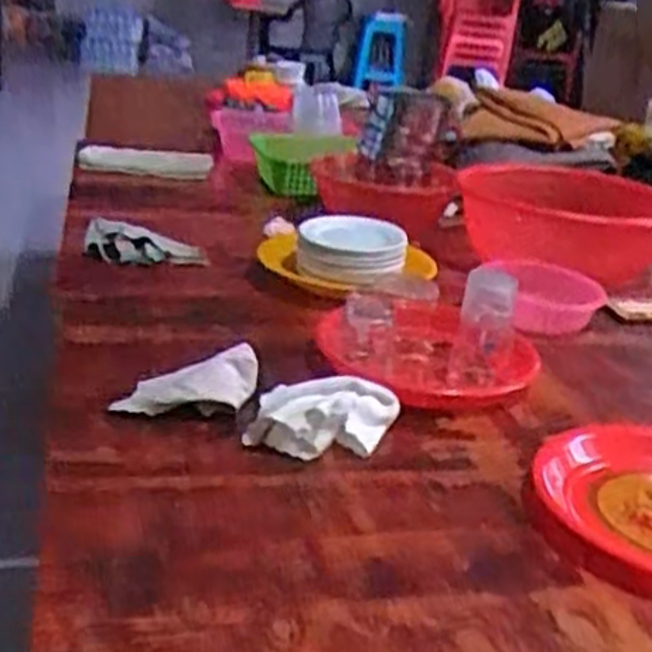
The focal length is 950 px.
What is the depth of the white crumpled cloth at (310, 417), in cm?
93.2
